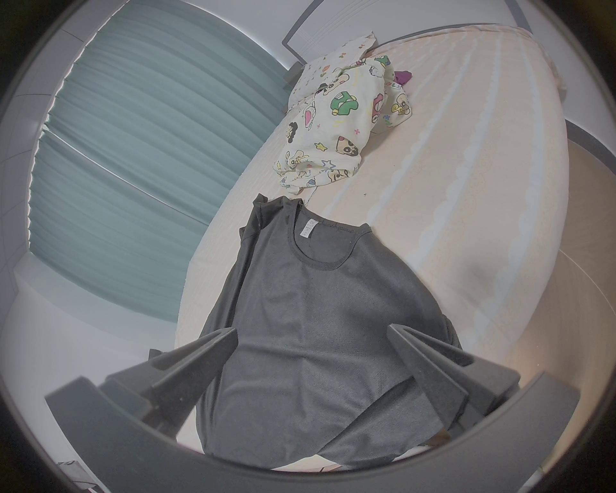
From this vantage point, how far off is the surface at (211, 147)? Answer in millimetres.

around 1223 millimetres

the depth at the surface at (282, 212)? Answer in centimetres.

around 33.3 centimetres

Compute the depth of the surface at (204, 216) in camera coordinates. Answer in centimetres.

around 148.0 centimetres

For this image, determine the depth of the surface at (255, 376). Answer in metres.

around 0.204 metres

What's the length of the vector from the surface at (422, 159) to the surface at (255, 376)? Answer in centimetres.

around 37.8 centimetres

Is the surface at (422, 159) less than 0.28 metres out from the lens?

yes

